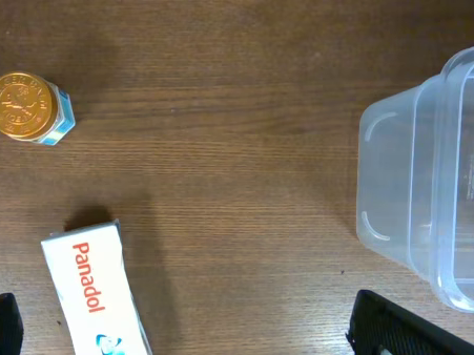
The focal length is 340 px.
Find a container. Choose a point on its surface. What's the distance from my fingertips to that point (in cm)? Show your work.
Where the fingertips would meet: at (186, 311), depth ≈ 9.5 cm
Container: at (441, 200), depth ≈ 16.6 cm
Forward = object depth − fingertip depth = 16.6 − 9.5 = 7.1 cm
Right of the fingertips ≈ 12.5 cm
Down from the fingertips ≈ -2.9 cm
Straight-line distance = √(forward² + right² + down²) = √(7.1² + 12.5² + (-2.9)²) = 14.7 cm
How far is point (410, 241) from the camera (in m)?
0.192
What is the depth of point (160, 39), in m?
0.250
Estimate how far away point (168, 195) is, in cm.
25.8
